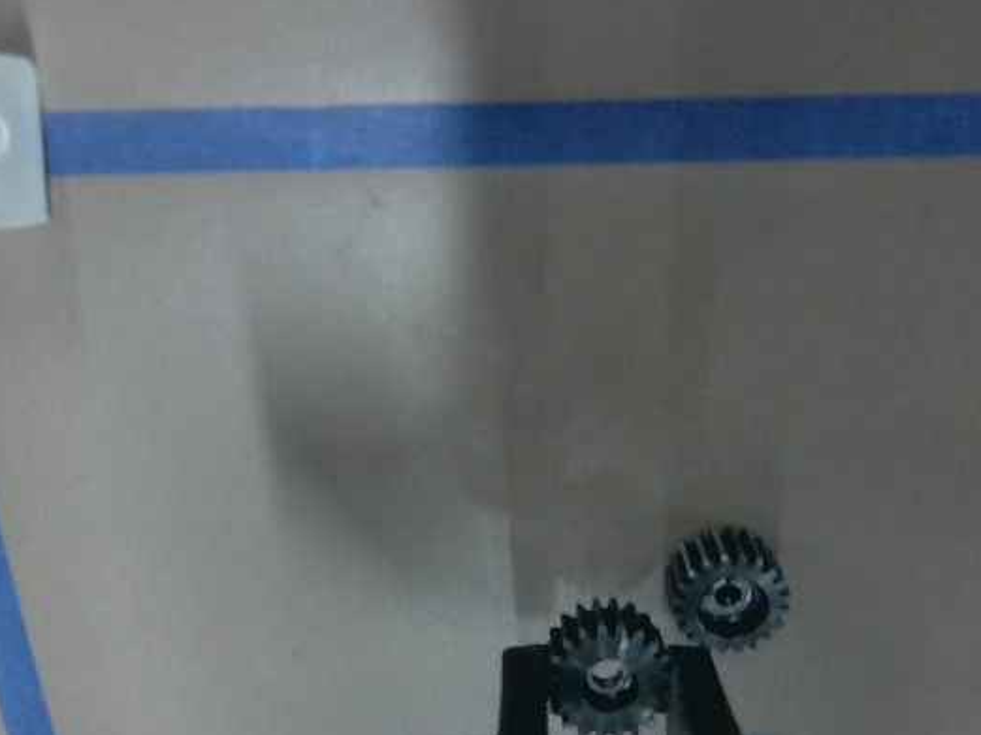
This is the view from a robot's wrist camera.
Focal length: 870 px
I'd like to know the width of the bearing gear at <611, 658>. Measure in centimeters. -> approx. 2.0 cm
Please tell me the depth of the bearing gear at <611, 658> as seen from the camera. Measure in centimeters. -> approx. 15.3 cm
